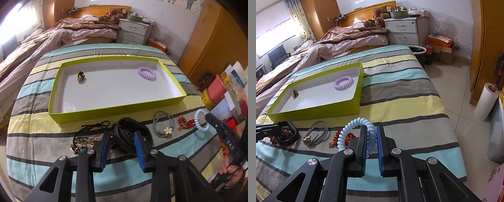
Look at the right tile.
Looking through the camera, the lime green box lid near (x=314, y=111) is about eight inches away.
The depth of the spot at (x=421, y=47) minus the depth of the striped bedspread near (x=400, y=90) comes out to thirty-three inches.
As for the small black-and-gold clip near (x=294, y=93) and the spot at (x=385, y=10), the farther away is the spot at (x=385, y=10).
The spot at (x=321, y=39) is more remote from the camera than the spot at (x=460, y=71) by thirty-one inches.
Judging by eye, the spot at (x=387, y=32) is forty-six inches from the camera.
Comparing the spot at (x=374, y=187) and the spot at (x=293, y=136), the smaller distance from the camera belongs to the spot at (x=374, y=187).
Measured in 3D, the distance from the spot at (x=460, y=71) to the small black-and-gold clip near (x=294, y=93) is fifty-eight inches.
